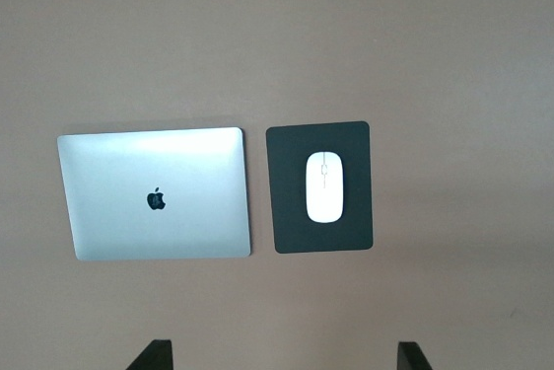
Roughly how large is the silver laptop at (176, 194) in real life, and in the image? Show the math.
Physical span: about 30.1 cm
Edge pixels: (67, 199), (246, 191)
Span in pixels = sqrt((246 - 67)^2 + (199 - 191)^2) = 179 px
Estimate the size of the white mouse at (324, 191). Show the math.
Physical span: about 11.3 cm
Edge pixels: (324, 152), (324, 222)
Span in pixels = 222 - 152 = 70 px
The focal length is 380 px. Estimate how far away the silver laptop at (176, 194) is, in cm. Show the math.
Depth = focal length * physical span / span in pixels = 380 * 30.1 / 179 = 63.9 cm
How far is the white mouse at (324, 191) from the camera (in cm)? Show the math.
Depth = focal length * physical span / span in pixels = 380 * 11.3 / 70 = 61.3 cm
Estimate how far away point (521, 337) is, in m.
0.662
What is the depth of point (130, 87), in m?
0.600
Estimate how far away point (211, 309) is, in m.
0.668
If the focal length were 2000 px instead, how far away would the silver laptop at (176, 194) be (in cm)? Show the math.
Depth = focal length * physical span / span in pixels = 2000 * 30.1 / 179 = 336.3 cm
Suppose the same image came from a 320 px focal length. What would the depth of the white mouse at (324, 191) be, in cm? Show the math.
Depth = focal length * physical span / span in pixels = 320 * 11.3 / 70 = 51.7 cm
